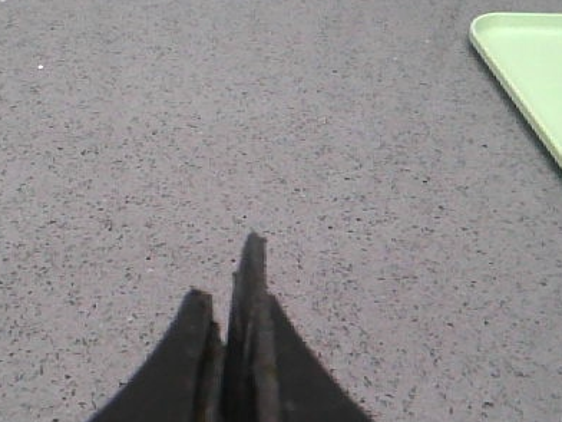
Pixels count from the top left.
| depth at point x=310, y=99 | 46cm |
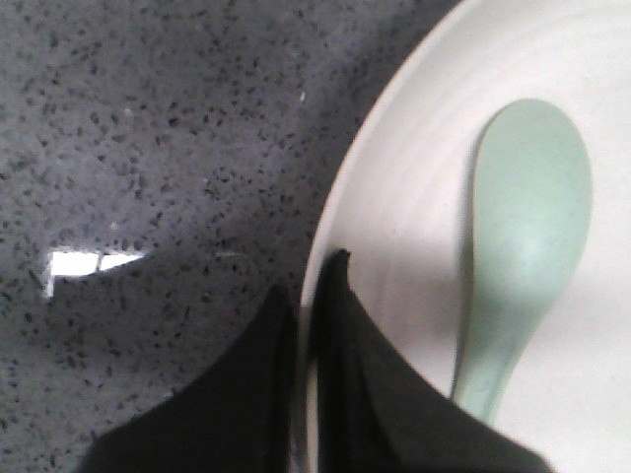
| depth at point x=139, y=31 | 13cm |
